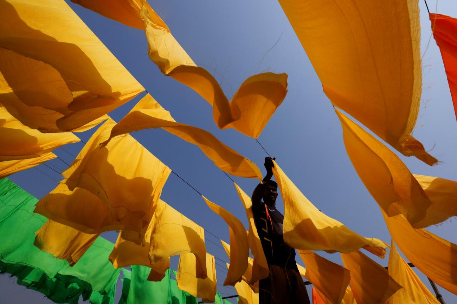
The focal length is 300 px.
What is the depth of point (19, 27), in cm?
139.0
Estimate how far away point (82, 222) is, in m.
1.78
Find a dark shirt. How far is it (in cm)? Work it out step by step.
Location: (273, 236)
Edge pixels: (260, 202), (287, 268)
Span in pixels = √((287 − 260)² + (268 − 202)²) = 71 px
Real span ≈ 61.5 cm
Depth = focal length × real span / span in pixels = 300 × 61.5 / 71 = 259.9 cm
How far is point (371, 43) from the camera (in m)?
1.29
